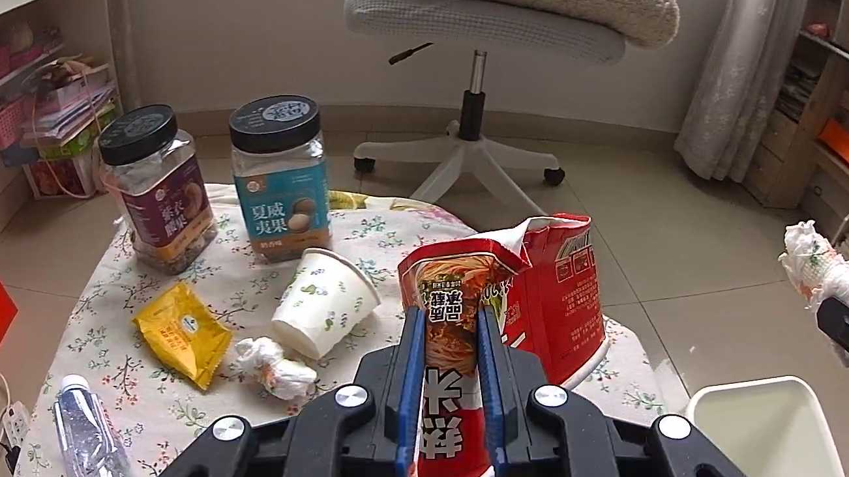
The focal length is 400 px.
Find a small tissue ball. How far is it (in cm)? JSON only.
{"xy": [277, 367], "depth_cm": 28.7}
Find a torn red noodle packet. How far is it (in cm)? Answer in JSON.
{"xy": [525, 299], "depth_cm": 16.6}
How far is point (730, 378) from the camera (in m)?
0.638
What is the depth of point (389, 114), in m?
1.281
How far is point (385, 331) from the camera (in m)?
0.367
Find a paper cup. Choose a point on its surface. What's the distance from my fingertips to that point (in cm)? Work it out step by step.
Where the fingertips would meet: pixel (450, 326), depth ≈ 13.1 cm
Paper cup: pixel (323, 305), depth ≈ 32.0 cm
Ahead = object depth - fingertip depth = 32.0 - 13.1 = 18.9 cm
Right of the fingertips ≈ -10.7 cm
Down from the fingertips ≈ 3.6 cm
Distance = √(ahead² + right² + down²) = √(18.9² + (-10.7)² + 3.6²) = 22.0 cm
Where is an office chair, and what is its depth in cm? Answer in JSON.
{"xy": [479, 12], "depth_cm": 54.7}
